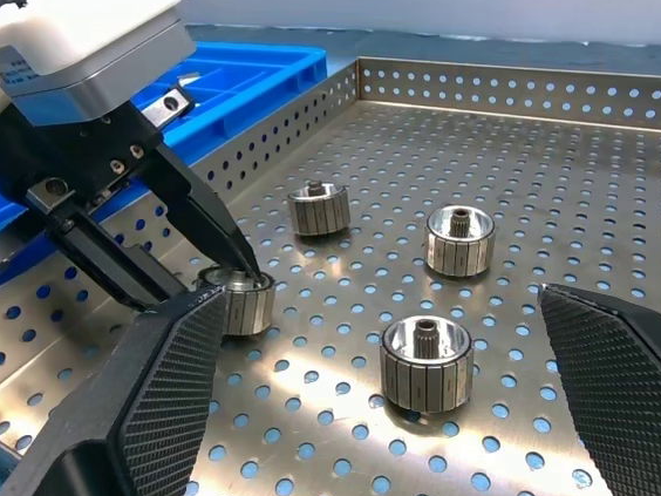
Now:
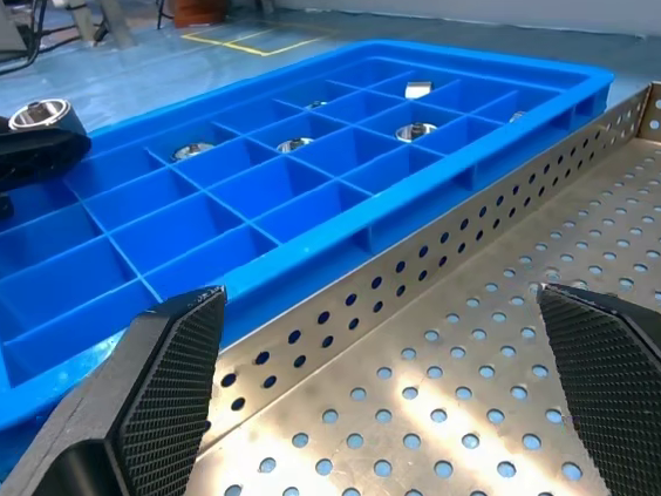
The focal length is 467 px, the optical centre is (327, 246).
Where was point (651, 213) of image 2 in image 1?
[366, 146]
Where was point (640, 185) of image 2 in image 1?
[365, 131]
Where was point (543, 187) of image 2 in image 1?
[288, 137]
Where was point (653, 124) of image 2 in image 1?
[367, 88]
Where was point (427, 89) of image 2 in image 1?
[194, 78]
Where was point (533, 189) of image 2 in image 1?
[280, 138]
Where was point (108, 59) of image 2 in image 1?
out of view
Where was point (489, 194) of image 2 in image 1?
[241, 140]
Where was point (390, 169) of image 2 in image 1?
hidden
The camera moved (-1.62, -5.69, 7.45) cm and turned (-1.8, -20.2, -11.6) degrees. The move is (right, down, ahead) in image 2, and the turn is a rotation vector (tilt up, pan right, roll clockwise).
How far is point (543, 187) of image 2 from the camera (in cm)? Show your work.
Match in image 1: (288, 137)
Lens distortion: small
Corrected for the turn = (288, 137) rotated by (1.8, 20.2, 11.6) degrees = (481, 128)
Shift in x = 481 - 543 = -62 px
Pixels from centre = 481 - 327 = 154 px
Depth = (focal length * move right - pixels from centre * move ahead) / shift = (467 * (-1.62) - 154 * 7.45) / (-62) = (-756.54 - 1147.3) / (-62) = -1903.84 / (-62) = 30.7 cm
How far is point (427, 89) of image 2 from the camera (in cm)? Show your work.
Match in image 1: (194, 78)
Lens distortion: small
Corrected for the turn = (194, 78) rotated by (1.8, 20.2, 11.6) degrees = (398, 59)
Shift in y = 59 - 89 = -30 px
Pixels from centre = 59 - 246 = -187 px
Depth = (focal length * move down - pixels from centre * move ahead) / shift = (467 * (-5.69) - (-187) * 7.45) / (-30) = (-2657.23 - (-1393.15)) / (-30) = -1264.08 / (-30) = 42.1 cm
